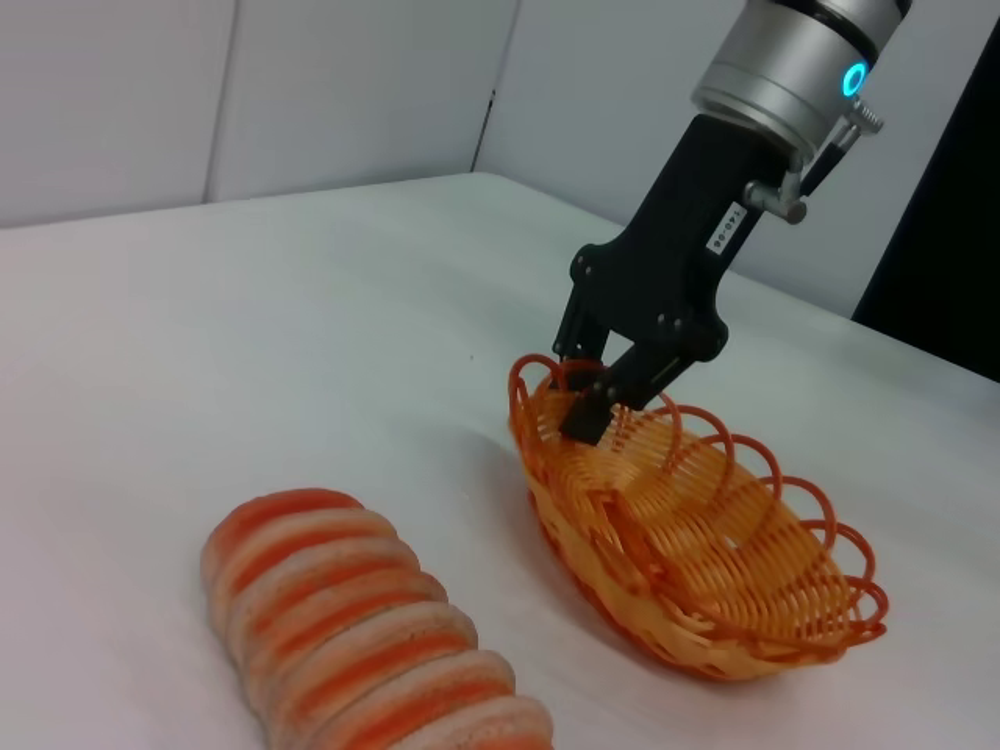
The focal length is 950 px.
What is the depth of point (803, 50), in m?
0.340
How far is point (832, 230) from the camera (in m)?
0.828
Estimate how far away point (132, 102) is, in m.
0.516
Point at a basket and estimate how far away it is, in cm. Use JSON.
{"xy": [703, 532], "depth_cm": 39.1}
